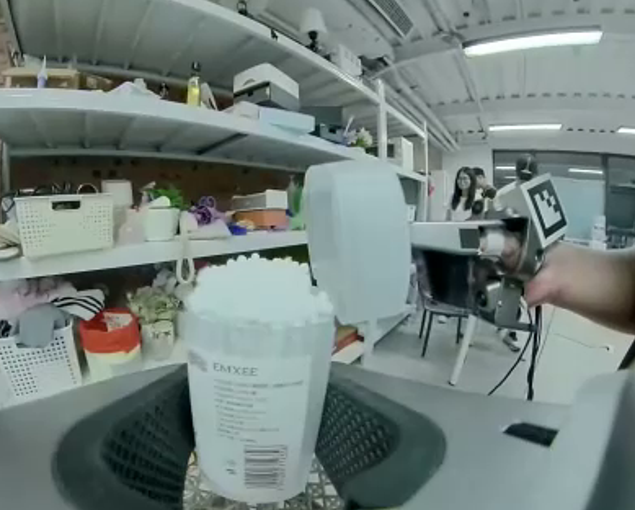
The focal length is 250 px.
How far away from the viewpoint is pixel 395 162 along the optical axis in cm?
193.8

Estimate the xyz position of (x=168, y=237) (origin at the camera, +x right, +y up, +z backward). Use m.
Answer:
(-0.460, 0.052, -0.675)

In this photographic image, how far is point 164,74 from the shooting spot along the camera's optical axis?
3.013 feet

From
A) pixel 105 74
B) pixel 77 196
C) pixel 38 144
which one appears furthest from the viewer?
pixel 105 74

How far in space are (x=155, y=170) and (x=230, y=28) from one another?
0.78 meters

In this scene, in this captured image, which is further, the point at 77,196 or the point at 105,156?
the point at 105,156

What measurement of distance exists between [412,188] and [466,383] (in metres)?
1.76

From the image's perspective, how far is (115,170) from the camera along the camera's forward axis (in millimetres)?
888

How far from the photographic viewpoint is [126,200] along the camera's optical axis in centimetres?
68.6

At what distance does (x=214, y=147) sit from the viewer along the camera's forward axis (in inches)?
41.40

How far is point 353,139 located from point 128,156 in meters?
1.31

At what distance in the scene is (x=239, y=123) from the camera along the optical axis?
28.70 inches

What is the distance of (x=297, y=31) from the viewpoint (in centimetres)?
149.7

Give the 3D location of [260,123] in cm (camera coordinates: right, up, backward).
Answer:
(-18.7, 47.3, -79.8)

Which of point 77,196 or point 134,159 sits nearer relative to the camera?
point 77,196

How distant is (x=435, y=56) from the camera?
2.07 m

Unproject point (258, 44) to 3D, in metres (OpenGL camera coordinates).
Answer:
(-0.196, 0.879, -0.814)

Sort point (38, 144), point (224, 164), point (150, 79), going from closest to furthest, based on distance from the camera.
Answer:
point (38, 144) → point (150, 79) → point (224, 164)

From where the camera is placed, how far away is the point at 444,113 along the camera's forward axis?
145.66 inches

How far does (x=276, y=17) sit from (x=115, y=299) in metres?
2.07

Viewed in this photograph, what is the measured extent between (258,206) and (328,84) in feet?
2.78

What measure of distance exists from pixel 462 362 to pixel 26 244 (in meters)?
2.17

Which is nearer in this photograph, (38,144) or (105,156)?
(38,144)
